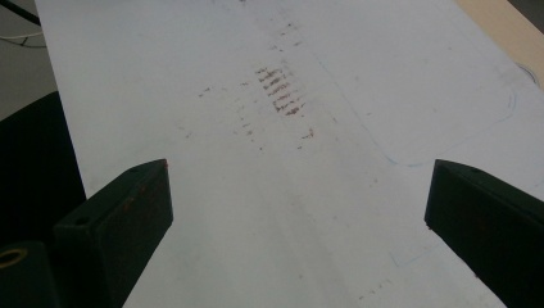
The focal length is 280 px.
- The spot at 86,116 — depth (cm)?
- It's roughly 32.3 centimetres from the lens.
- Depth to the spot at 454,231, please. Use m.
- Looks like 0.084 metres.
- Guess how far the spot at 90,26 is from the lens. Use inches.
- 14.5 inches from the camera.
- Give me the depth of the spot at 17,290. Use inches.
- The camera is 1.8 inches from the spot at 17,290.
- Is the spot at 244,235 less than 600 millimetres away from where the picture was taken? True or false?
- True
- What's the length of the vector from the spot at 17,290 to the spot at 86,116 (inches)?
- ~13.1 inches
